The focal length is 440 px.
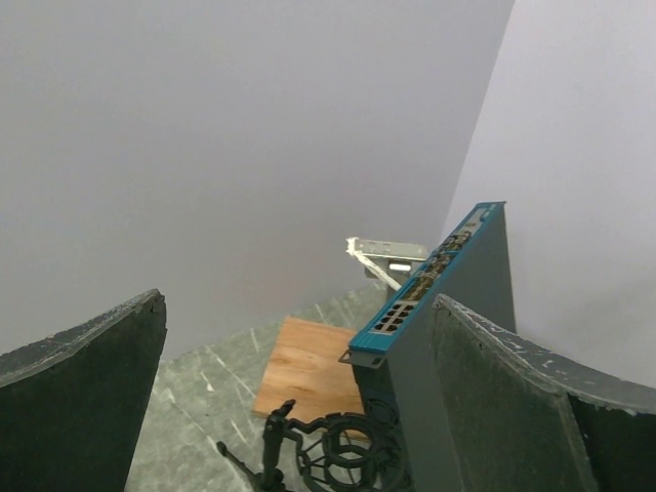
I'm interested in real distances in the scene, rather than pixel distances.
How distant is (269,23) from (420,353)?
0.460 metres

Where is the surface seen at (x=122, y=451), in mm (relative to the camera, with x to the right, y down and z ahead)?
(-54, 54, 114)

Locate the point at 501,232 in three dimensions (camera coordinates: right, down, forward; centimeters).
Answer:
(28.1, -2.2, 72.4)

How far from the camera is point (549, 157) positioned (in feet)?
2.757

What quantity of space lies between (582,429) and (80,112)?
1.860ft

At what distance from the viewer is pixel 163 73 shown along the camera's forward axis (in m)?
0.532

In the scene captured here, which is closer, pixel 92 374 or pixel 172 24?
pixel 92 374

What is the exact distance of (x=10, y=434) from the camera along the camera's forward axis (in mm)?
71

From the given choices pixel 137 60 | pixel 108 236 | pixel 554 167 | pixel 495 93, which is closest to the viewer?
pixel 137 60

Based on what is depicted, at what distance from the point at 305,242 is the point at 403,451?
440mm

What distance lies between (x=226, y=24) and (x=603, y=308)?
79.3 centimetres

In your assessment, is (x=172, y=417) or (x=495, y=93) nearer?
(x=172, y=417)

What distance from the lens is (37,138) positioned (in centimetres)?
48.1

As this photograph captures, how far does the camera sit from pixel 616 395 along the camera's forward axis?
6.9 cm

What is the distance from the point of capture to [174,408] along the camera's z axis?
2.149ft

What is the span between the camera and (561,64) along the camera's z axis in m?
0.790

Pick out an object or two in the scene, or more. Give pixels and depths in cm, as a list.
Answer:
- teal-and-grey network switch [474,273]: 60.7 cm
- wooden board [308,363]: 75.3 cm

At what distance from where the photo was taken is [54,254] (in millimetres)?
548
